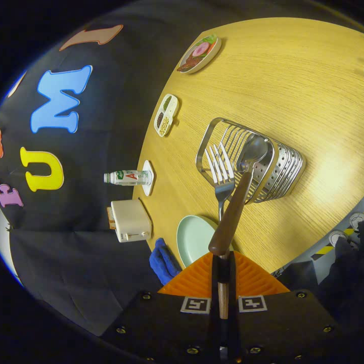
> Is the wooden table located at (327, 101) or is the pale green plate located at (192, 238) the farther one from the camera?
pale green plate
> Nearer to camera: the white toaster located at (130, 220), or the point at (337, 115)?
point at (337, 115)
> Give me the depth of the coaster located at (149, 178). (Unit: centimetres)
60.2
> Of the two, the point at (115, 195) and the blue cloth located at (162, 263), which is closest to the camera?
blue cloth located at (162, 263)
